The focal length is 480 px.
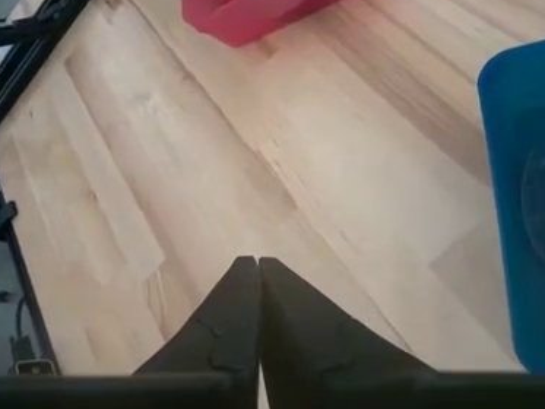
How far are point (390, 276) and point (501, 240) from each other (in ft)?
0.34

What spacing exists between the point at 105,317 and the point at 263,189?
230 millimetres

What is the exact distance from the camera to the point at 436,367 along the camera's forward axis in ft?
1.11

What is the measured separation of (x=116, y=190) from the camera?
1.758ft

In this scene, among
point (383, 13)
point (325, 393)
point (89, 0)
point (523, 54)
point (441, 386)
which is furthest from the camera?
point (89, 0)

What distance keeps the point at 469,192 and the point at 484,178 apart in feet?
0.04

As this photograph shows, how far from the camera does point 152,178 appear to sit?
51.1cm

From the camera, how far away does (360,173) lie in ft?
1.30

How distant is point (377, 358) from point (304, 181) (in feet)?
1.17

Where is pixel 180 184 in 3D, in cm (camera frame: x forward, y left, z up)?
(48.9, 9.8, 2.1)

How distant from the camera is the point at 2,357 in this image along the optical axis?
1941 millimetres

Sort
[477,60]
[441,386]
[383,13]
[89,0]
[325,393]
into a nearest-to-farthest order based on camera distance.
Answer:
1. [441,386]
2. [325,393]
3. [477,60]
4. [383,13]
5. [89,0]

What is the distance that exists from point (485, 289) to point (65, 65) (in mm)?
604

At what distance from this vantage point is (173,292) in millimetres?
463

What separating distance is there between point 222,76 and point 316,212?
0.616 feet

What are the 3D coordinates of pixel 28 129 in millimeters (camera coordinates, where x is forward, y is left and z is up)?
(665, 365, 112)

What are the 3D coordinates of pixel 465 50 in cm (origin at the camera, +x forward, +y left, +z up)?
(37.6, -14.4, 11.7)

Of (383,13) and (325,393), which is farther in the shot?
(383,13)

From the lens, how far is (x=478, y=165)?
13.90 inches

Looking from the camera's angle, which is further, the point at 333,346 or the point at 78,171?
the point at 78,171

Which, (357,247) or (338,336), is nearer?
(338,336)

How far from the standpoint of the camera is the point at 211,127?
1.593 feet

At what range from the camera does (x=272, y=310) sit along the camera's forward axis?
0.09 m
